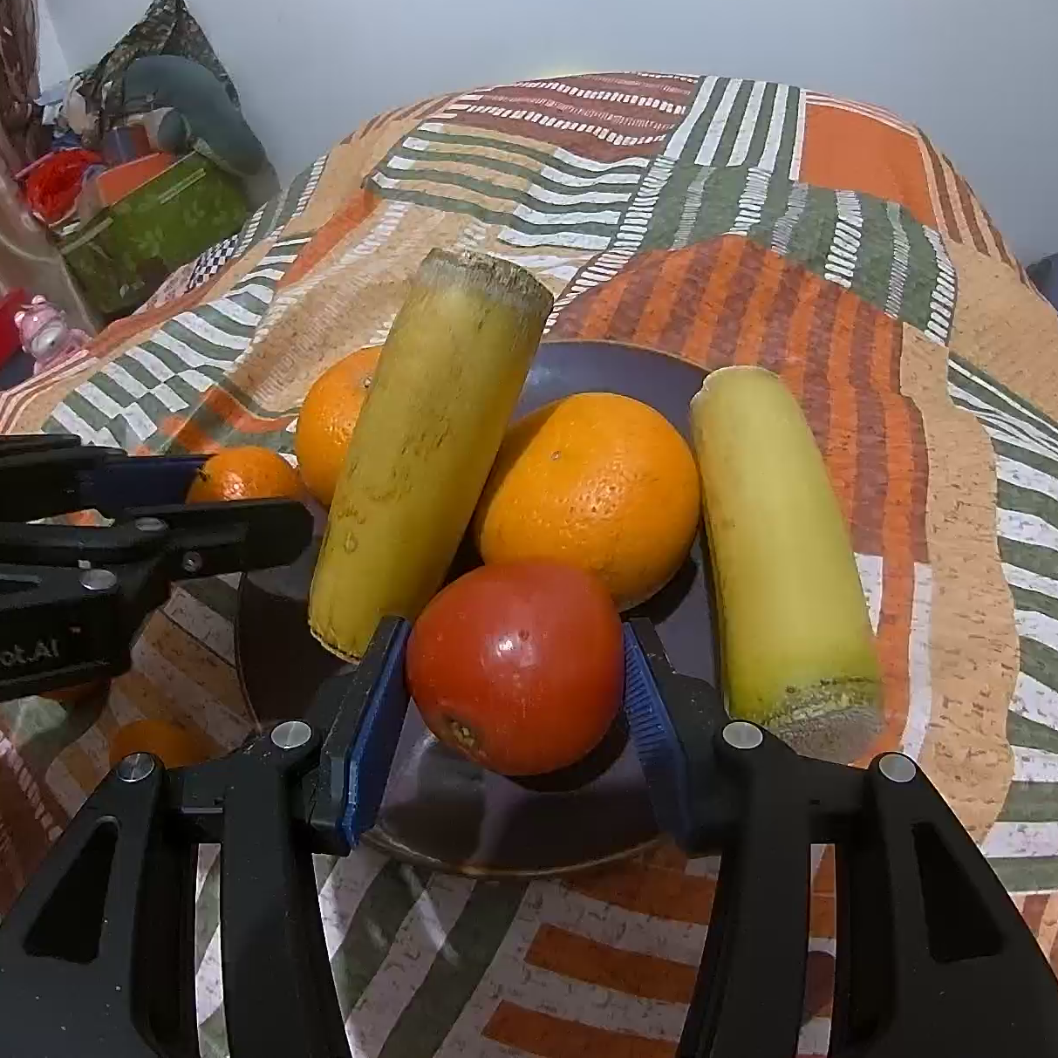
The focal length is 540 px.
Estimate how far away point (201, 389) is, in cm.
28.5
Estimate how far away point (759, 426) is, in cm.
13.1
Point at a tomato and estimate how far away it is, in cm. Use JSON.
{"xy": [516, 666], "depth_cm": 9.2}
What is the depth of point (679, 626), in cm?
14.7
